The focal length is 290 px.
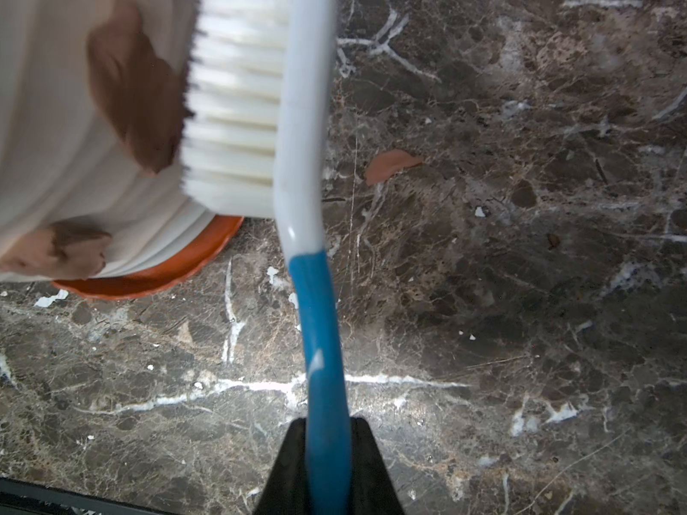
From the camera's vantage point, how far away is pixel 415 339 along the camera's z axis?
0.663 ft

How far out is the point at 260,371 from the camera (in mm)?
205

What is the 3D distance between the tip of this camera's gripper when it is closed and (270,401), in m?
0.128

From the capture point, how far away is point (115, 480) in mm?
206

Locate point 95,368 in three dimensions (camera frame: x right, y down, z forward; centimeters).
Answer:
(-19.1, 8.0, 20.8)

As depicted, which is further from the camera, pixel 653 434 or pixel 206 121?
pixel 653 434

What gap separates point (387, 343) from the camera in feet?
0.665

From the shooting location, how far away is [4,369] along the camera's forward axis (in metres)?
0.211

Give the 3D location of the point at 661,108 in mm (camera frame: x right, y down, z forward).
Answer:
(203, -89, 202)

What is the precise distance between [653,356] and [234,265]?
28.4 cm

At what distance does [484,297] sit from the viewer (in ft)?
0.663

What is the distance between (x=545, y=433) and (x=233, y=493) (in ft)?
0.725

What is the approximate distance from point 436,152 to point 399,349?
0.129m

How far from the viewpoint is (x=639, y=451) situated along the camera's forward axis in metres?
0.196

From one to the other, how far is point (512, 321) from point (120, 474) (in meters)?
0.306

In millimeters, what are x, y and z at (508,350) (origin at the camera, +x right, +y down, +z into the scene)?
(110, 58, 201)

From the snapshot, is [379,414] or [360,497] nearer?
[360,497]

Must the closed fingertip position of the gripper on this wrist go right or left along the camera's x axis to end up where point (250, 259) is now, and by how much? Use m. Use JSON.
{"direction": "left", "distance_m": 0.063}

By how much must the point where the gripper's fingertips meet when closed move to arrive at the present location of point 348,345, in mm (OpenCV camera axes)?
(9, 5, 109)

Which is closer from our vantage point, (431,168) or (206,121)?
(206,121)

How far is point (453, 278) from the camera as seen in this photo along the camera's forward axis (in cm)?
20.3

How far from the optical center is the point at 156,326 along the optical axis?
0.208 metres

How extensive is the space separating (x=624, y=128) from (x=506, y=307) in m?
0.132

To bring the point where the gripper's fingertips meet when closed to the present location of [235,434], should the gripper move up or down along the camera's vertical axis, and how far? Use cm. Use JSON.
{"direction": "down", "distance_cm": 6.8}

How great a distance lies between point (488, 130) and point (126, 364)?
1.006 feet
